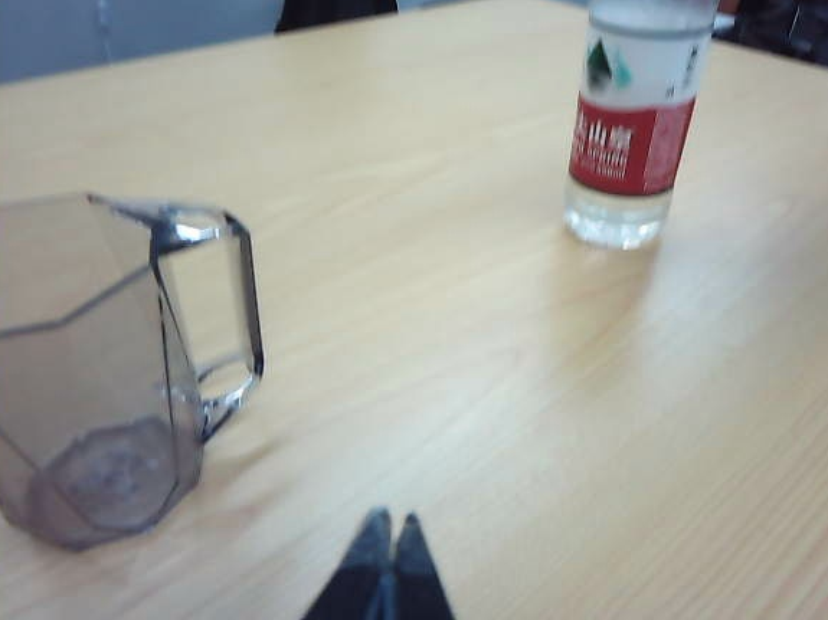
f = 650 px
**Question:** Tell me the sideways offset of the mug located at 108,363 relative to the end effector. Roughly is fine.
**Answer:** Close to 9 cm to the left.

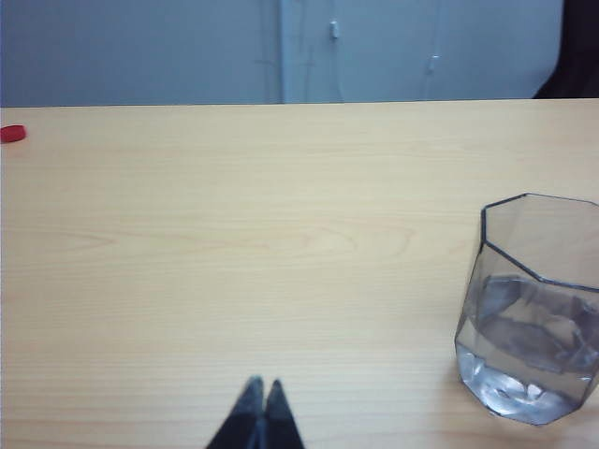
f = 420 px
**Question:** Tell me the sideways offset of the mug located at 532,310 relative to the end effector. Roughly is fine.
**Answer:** Close to 11 cm to the right.

